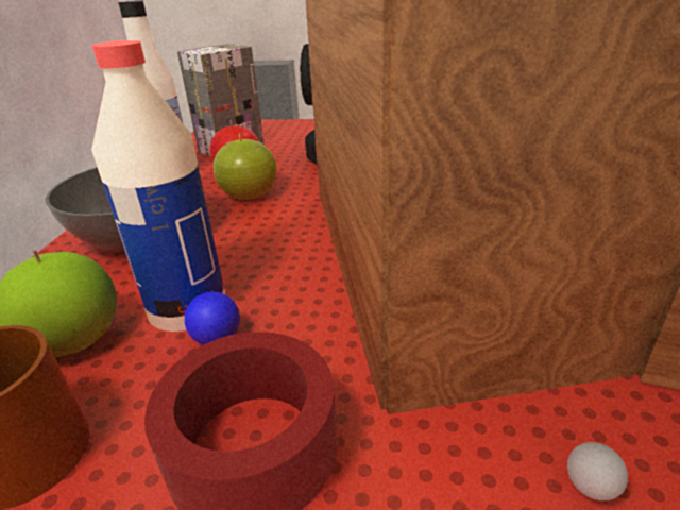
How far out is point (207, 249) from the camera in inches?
14.86

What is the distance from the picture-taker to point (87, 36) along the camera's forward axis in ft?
2.58

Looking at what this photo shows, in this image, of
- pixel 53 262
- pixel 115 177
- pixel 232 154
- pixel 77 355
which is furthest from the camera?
pixel 232 154

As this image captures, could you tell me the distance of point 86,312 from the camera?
0.34 meters

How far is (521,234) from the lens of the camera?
250mm

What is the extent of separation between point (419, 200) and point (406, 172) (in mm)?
17

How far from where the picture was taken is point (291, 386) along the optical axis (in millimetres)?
307

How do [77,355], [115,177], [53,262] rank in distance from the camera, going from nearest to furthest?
1. [115,177]
2. [53,262]
3. [77,355]

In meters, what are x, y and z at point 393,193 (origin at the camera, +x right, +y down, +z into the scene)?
(0.026, -0.030, 0.226)

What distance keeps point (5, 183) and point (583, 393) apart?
72.1 centimetres

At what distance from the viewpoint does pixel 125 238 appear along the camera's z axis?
352 millimetres

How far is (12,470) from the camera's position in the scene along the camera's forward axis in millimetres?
254

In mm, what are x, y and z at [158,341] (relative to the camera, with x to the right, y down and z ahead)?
(-149, 71, 381)

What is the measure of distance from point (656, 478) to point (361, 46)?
0.29 m

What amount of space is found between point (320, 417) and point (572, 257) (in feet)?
0.55

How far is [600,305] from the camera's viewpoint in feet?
0.94

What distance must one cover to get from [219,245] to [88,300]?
0.592ft

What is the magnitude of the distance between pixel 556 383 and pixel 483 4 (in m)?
0.25

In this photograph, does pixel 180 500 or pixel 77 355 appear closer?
pixel 180 500

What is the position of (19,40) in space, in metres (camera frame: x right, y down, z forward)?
(-0.446, -0.298, 0.647)

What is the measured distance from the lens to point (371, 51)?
0.22 metres

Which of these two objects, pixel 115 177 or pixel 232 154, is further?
pixel 232 154

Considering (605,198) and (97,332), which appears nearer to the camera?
(605,198)
